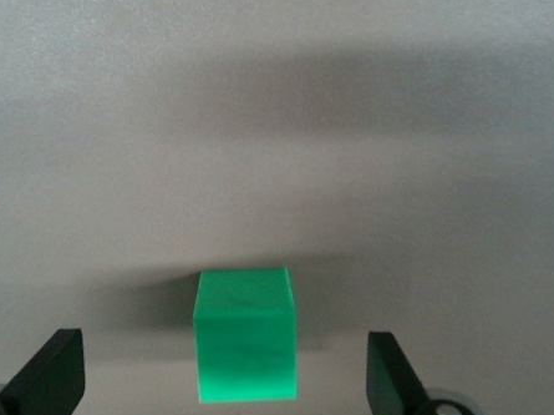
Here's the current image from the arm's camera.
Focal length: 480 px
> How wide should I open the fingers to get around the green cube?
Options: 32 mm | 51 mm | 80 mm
32 mm
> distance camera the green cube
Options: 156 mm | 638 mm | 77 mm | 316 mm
156 mm
